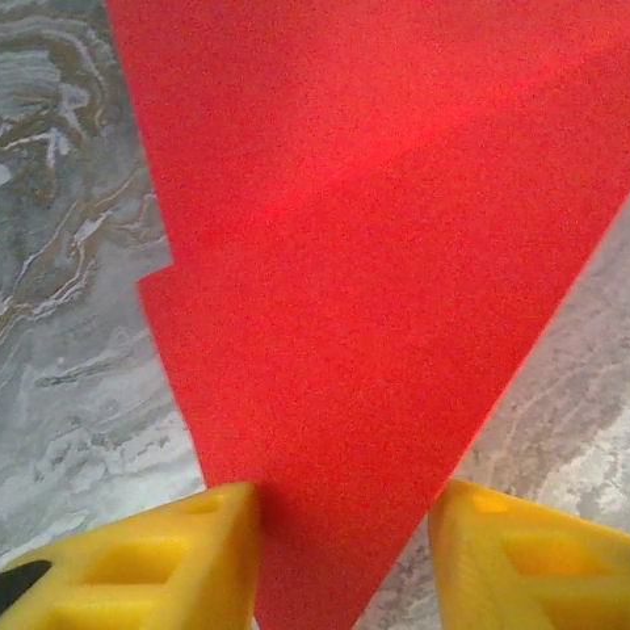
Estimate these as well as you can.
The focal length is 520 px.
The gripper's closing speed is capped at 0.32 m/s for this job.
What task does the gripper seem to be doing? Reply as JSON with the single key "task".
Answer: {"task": "handling or folding a thin red sheet"}
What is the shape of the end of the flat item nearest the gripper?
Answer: It narrows towards the gripper like a wedge.
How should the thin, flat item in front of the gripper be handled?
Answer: Gently, to avoid creasing it
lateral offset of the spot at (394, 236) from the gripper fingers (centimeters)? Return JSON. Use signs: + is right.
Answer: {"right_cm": 1.0}
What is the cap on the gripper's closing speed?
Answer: 0.32 m/s
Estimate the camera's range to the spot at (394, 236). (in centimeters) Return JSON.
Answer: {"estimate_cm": 9.8}
